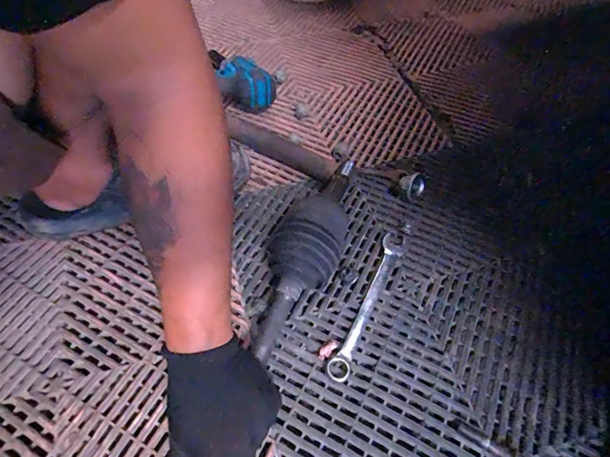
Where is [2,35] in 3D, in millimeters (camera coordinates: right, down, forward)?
(-189, -121, 230)

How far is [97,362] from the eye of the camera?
1.298ft

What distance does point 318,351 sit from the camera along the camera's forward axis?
412 mm

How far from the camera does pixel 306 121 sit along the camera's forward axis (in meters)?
0.616

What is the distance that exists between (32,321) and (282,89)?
510mm

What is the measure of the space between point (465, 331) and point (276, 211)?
285mm

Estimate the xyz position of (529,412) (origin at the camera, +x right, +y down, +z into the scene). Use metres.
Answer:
(0.233, 0.192, 0.382)

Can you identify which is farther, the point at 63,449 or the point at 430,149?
the point at 430,149

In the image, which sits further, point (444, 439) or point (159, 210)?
point (444, 439)

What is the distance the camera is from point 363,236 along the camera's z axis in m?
0.500

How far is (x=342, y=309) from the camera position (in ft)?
1.439

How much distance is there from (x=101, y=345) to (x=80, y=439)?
90 millimetres

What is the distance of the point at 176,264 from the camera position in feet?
0.897

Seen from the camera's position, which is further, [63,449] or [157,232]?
[63,449]

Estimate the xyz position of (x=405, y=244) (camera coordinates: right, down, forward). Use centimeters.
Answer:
(13.3, 2.1, 48.7)

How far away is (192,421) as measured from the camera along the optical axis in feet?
0.996

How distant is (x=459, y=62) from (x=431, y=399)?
0.693 m

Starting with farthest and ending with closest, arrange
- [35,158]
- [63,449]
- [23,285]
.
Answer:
[23,285] > [63,449] > [35,158]

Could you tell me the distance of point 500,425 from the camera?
37.5cm

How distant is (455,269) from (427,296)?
0.187ft

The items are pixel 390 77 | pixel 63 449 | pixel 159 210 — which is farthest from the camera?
pixel 390 77

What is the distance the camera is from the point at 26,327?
417 mm

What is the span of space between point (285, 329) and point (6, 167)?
306 millimetres
